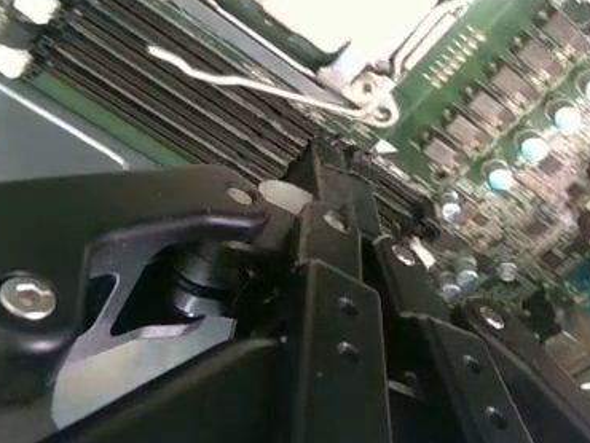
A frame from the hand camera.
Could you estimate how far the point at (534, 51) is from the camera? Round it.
19 centimetres
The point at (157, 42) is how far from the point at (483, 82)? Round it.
10 centimetres
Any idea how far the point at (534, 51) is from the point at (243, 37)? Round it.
9 centimetres
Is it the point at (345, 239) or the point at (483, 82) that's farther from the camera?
the point at (483, 82)
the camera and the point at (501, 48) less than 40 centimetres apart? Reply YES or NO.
YES
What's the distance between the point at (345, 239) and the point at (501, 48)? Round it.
11 centimetres
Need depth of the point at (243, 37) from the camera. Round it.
20 centimetres
